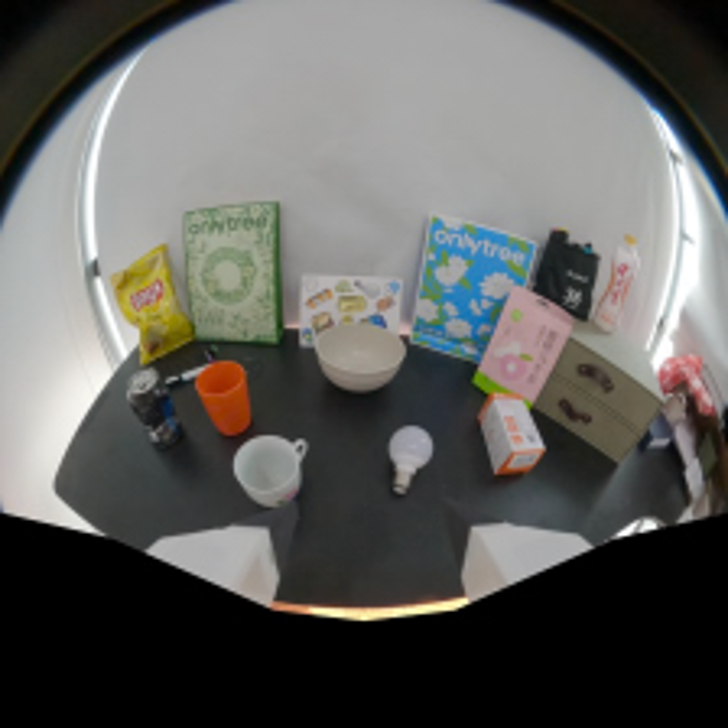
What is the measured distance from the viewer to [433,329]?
591mm

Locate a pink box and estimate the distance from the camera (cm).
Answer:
(524,346), 44.2 cm

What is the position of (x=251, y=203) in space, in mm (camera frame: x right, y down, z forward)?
(-207, -300, 431)

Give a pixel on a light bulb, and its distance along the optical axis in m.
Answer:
(407, 453), 0.340 m

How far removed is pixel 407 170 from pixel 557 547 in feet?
1.782

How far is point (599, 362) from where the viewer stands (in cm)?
35.6

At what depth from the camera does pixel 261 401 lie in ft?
1.470

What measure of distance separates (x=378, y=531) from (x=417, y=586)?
3.36 inches

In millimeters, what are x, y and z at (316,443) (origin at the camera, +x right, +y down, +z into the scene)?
(-68, 111, 392)

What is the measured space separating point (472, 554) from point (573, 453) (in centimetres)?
45.8

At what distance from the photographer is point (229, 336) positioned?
0.566 m

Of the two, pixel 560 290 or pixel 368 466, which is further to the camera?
pixel 560 290

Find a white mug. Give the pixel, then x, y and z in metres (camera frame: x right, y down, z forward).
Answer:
(268,469), at (-0.120, 0.130, 0.325)

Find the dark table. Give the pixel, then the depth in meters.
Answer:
(349, 521), 0.302 meters

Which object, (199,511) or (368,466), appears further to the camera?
(368,466)

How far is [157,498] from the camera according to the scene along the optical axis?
27.4 centimetres

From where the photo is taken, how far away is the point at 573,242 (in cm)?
46.5

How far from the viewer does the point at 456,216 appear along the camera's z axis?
1.540ft

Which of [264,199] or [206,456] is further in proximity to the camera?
[264,199]

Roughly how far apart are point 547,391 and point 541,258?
29.2 centimetres

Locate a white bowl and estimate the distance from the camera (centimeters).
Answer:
(359, 352), 54.3 centimeters

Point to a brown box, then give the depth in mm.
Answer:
(596,398), 375 mm

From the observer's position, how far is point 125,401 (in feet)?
1.303
